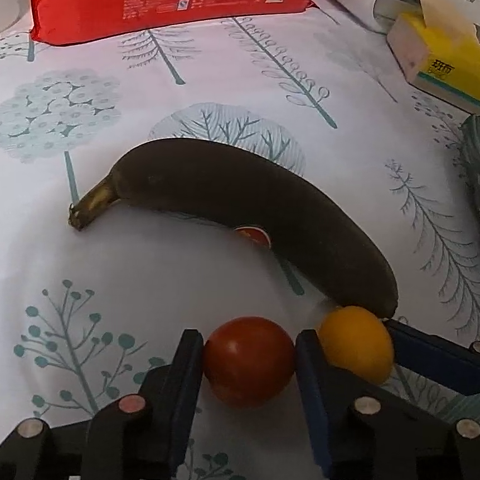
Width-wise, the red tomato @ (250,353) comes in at 1.3 inches.
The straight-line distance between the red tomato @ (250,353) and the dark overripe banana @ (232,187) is 2.7 inches.
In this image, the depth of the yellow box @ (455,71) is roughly 9.7 inches.
